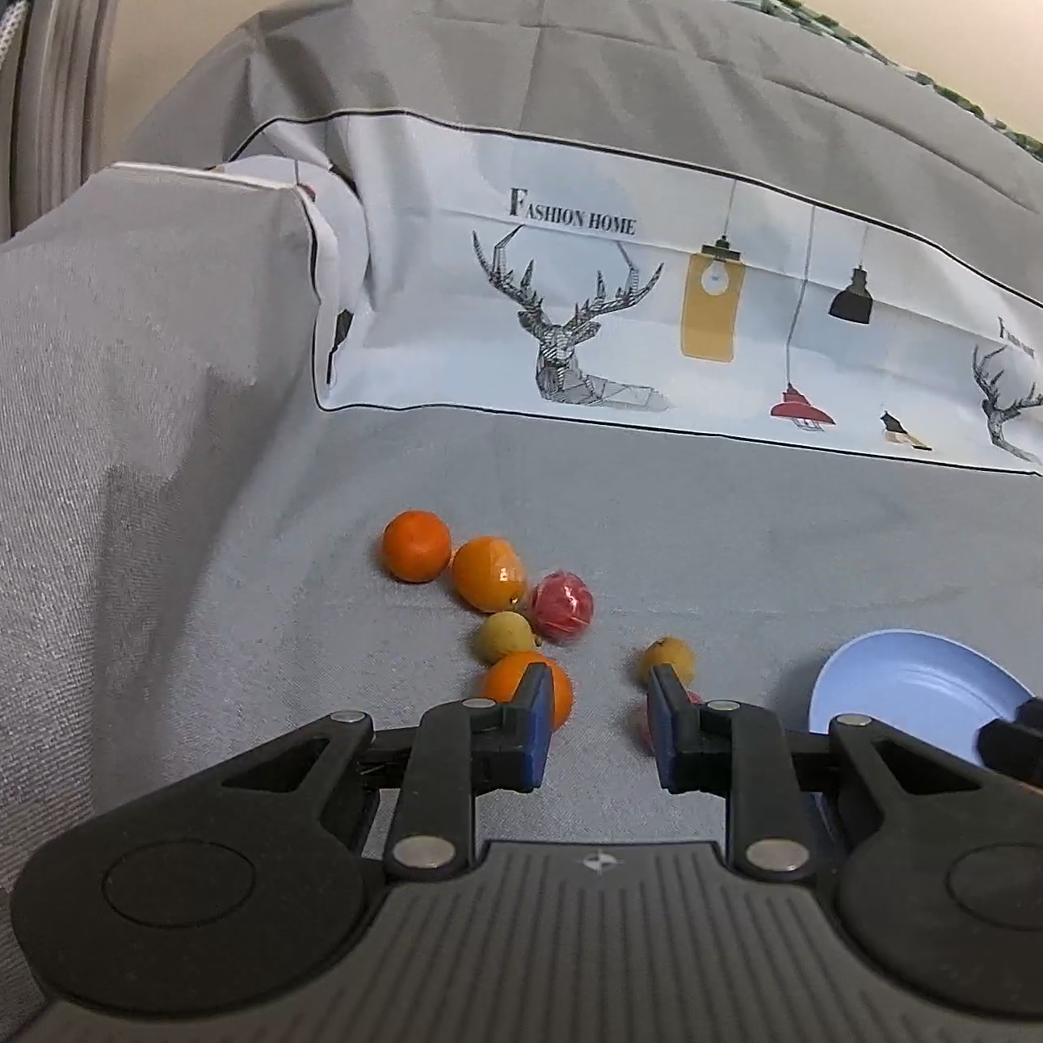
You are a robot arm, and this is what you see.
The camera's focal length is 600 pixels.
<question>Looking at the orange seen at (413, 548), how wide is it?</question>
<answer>Around 36 mm, I'd say.</answer>
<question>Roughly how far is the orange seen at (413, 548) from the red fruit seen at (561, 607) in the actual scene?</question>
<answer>The distance is about 81 mm.</answer>
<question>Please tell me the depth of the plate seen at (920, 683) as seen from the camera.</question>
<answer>I'd say 317 mm.</answer>
